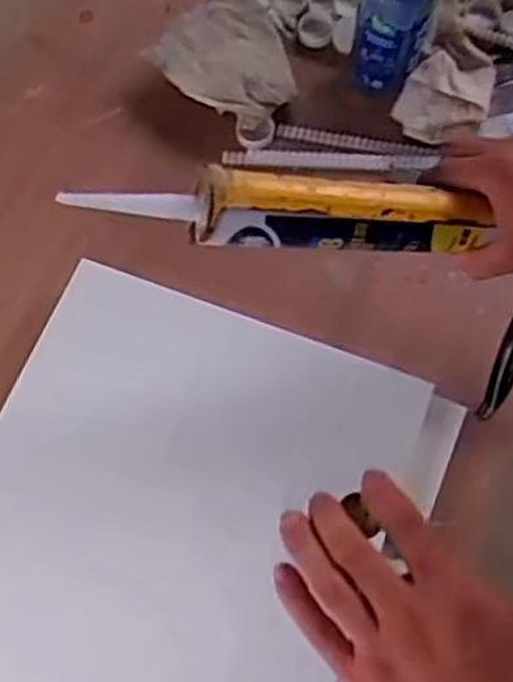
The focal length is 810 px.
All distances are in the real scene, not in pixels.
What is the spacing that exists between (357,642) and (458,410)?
0.319m

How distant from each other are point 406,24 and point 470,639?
557 mm

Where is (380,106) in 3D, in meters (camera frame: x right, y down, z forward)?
(0.121, -0.230, 0.800)

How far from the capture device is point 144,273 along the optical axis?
76.1cm

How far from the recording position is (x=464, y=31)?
87.7 cm

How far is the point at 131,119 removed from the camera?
824mm

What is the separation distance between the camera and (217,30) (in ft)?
2.772

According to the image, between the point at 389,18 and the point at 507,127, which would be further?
the point at 507,127

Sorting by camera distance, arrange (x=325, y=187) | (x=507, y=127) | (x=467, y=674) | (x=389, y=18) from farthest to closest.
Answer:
(x=507, y=127)
(x=389, y=18)
(x=325, y=187)
(x=467, y=674)

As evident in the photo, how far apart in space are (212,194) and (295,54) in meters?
0.415

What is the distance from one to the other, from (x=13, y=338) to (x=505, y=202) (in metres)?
0.458

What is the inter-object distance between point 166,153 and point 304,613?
0.540m

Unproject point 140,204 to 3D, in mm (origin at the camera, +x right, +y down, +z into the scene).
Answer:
(-72, -85, 502)

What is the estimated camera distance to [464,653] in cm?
36.8

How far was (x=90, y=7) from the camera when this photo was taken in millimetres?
892

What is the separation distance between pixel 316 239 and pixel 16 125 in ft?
1.461

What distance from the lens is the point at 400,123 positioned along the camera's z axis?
77.6cm

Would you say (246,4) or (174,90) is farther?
(246,4)

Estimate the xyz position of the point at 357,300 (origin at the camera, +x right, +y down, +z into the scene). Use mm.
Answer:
(92, -37, 752)

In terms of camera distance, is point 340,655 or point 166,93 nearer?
point 340,655

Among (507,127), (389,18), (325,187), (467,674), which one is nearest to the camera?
(467,674)

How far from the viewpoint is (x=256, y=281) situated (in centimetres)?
75.0

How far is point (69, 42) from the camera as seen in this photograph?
0.858 metres
